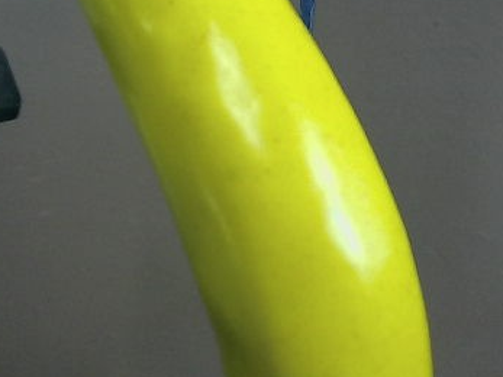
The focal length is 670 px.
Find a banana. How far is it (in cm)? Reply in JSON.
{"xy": [281, 203], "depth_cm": 11.0}
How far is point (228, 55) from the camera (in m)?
0.116
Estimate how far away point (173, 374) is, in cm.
42.6
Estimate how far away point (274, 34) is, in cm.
12.2
